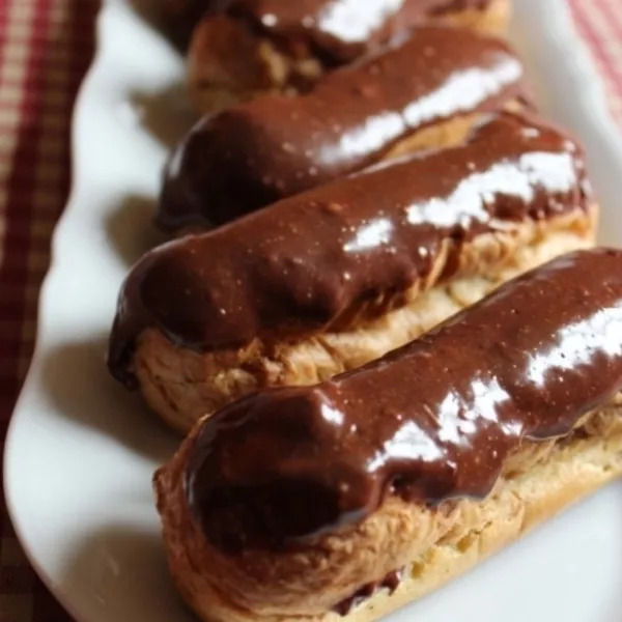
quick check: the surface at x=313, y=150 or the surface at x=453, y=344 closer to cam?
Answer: Looks like the surface at x=453, y=344.
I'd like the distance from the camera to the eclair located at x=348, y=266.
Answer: Depth: 38 centimeters.
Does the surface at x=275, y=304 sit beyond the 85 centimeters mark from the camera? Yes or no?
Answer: no
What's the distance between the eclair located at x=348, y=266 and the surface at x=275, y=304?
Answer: 2 centimeters
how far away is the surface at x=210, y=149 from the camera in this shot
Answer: 42 centimeters.
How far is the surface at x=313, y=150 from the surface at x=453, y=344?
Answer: 8 centimeters
